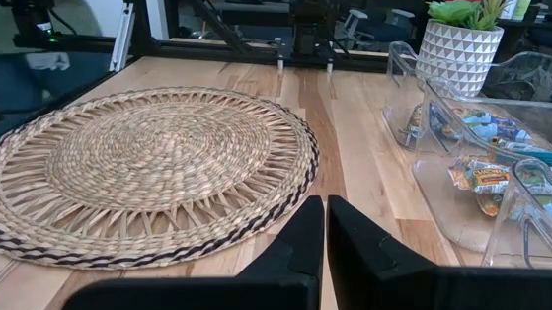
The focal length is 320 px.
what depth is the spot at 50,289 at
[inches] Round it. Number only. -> 9
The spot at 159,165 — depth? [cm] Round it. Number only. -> 36
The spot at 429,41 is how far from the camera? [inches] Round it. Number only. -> 23
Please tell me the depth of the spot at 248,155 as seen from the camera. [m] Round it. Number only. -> 0.39
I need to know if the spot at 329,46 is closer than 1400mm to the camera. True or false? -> true
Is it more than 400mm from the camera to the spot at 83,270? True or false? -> false
